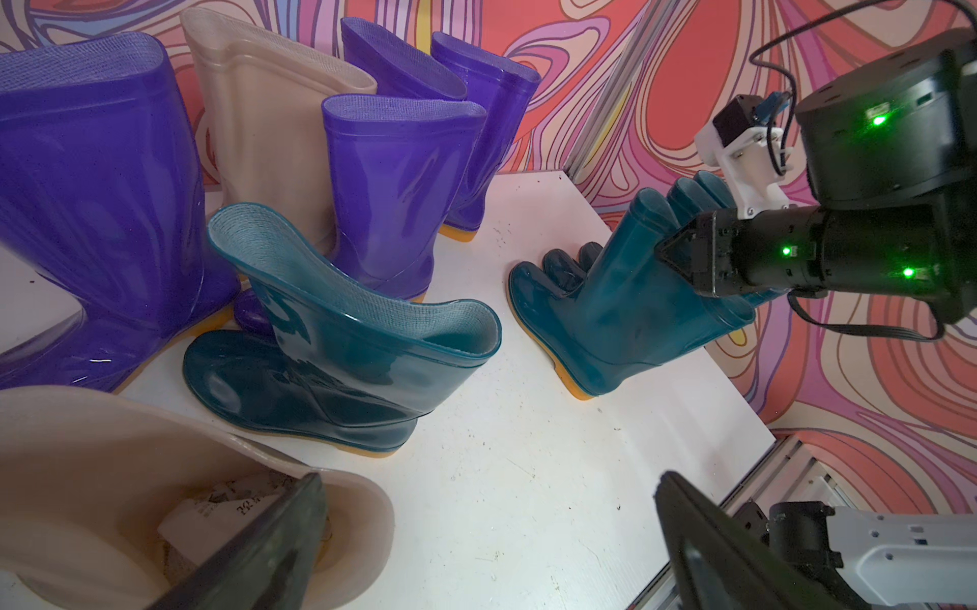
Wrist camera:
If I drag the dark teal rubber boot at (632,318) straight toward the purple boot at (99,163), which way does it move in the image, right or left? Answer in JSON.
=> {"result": "left"}
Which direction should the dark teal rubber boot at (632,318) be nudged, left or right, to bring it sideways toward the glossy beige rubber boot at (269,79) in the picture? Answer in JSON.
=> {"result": "left"}
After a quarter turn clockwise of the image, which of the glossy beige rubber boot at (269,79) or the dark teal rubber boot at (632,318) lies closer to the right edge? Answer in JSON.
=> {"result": "the glossy beige rubber boot"}
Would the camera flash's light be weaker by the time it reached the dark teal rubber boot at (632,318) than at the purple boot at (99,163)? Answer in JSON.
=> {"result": "yes"}
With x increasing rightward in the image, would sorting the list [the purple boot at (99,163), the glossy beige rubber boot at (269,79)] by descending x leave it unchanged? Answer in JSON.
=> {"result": "no"}
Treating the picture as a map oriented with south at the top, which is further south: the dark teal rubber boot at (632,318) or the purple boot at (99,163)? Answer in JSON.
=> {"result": "the purple boot"}
